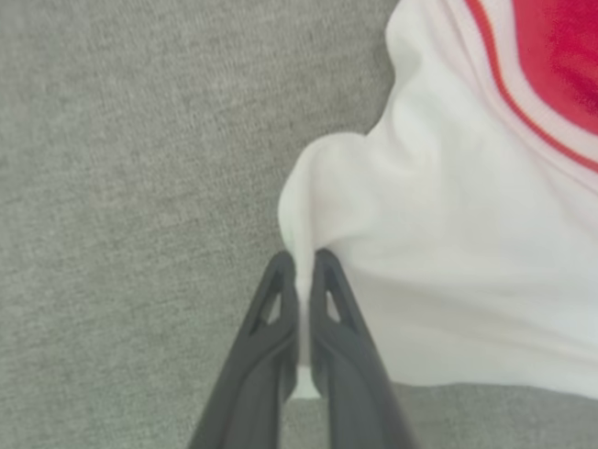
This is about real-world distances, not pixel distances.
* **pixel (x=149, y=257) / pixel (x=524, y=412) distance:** 12.0 cm.
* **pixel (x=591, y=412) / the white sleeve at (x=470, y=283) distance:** 5.9 cm.
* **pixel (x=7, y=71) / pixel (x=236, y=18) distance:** 7.3 cm.
